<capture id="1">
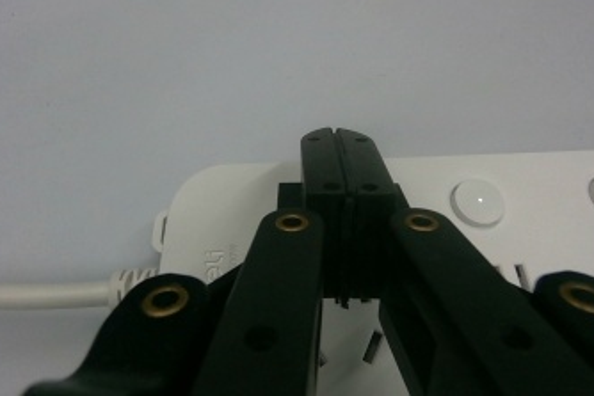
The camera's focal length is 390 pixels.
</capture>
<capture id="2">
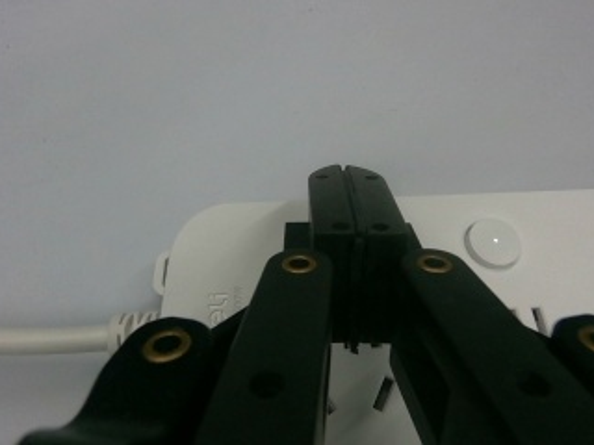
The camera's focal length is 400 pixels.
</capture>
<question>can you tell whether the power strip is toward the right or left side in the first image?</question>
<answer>right</answer>
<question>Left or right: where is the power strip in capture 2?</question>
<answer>right</answer>
